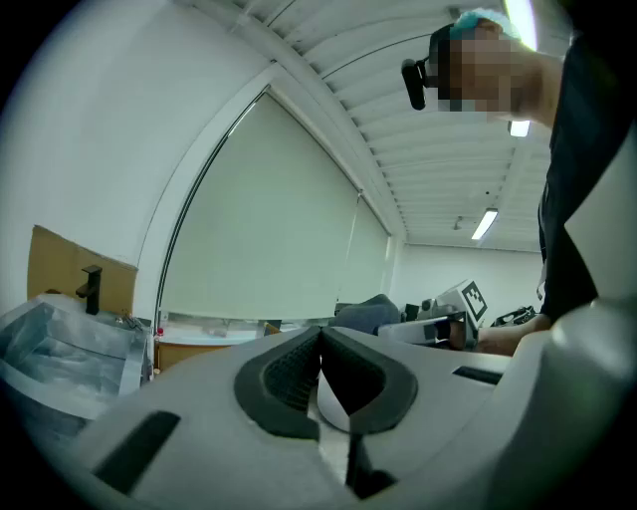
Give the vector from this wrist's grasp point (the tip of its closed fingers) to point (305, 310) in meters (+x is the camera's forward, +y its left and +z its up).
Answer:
(1.294, 0.146, -0.475)

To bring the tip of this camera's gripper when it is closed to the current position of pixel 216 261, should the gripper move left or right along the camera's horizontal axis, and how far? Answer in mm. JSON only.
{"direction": "left", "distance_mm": 658}

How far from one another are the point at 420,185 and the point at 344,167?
150.9 centimetres

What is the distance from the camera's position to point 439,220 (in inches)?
113.43

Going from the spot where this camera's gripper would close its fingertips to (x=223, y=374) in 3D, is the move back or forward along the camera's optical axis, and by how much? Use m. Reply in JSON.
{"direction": "back", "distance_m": 0.061}

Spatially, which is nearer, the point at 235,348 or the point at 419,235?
the point at 235,348

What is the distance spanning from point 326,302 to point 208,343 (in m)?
1.243

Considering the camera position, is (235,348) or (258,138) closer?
(235,348)

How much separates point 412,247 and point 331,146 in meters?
3.538

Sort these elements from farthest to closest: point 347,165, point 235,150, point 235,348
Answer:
point 347,165 → point 235,150 → point 235,348

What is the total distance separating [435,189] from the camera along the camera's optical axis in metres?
2.229

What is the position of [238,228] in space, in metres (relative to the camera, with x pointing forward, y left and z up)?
(0.957, 0.556, 0.186)

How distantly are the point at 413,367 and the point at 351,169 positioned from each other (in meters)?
2.433

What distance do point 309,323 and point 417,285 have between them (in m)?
3.458

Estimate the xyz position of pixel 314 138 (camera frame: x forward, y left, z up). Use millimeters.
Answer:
(1537, 63, 1392)

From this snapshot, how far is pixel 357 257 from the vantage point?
2216 millimetres

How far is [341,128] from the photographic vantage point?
1.608 metres

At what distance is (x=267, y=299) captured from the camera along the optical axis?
43.83 inches

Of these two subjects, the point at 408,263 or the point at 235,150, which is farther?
the point at 408,263

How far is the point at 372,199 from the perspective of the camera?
2.560 m

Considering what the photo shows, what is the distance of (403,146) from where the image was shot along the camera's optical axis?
69.18 inches

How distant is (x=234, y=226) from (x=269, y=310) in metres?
0.681

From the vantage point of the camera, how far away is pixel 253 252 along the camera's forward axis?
3.418ft

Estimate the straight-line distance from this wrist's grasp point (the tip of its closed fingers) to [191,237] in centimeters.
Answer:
99.8

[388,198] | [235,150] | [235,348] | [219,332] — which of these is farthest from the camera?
[388,198]

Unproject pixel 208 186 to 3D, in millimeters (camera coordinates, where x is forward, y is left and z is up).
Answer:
(790, 709, 441)

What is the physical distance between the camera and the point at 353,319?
18.4 cm
